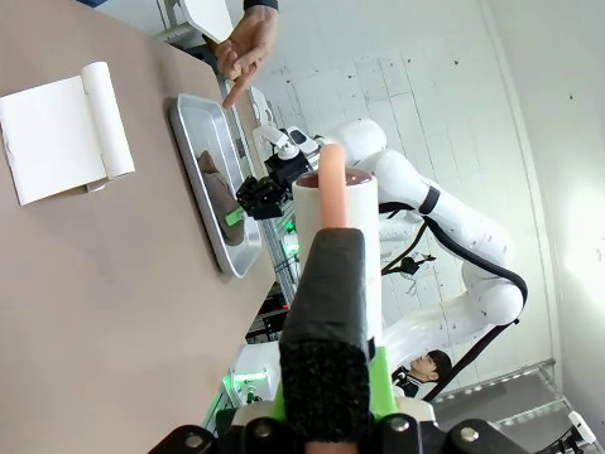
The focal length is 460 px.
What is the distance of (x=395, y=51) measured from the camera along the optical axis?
3583 millimetres

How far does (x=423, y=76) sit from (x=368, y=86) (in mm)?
479

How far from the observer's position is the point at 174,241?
0.67m

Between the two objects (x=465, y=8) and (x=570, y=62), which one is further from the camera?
(x=465, y=8)

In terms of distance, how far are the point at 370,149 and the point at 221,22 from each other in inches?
36.20

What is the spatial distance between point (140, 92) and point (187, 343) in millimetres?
394

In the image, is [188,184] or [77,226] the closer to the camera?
[77,226]

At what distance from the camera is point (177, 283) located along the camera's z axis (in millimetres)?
638

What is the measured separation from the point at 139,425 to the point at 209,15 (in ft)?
4.01

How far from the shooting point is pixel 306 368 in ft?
0.29

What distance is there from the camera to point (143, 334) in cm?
50.8

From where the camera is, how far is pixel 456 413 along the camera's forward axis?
3.85 m

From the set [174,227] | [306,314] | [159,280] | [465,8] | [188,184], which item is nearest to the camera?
[306,314]

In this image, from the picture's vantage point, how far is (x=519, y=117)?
3.48m

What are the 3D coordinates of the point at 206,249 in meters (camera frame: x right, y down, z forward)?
(-0.167, 0.038, 0.787)

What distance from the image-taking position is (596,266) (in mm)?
2805

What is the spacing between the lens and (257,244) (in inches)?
42.02

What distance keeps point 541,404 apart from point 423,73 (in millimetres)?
3068

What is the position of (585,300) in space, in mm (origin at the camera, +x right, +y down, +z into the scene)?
(2210, 576, 3094)

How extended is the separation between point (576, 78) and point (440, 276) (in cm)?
197.9

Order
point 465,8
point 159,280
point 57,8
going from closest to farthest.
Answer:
point 57,8
point 159,280
point 465,8

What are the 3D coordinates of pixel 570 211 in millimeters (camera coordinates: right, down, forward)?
(2001, -117, 3039)
